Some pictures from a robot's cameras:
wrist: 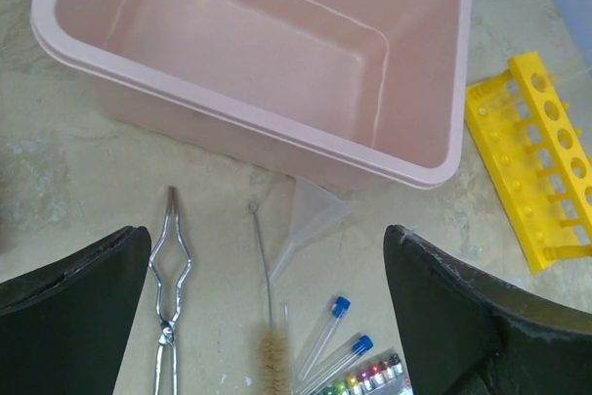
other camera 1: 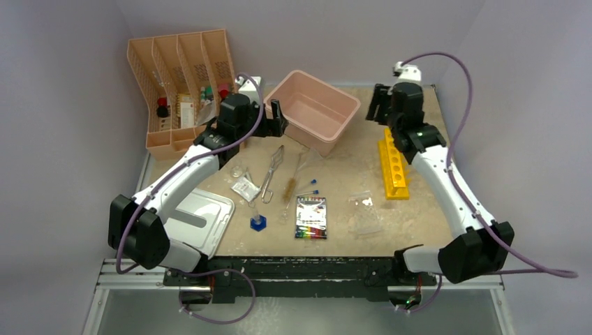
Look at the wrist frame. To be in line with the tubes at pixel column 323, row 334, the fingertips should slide four centimetres right.
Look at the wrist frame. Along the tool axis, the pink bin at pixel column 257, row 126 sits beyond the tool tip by eleven centimetres.
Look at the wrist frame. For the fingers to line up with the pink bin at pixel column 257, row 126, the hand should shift one centimetre left.
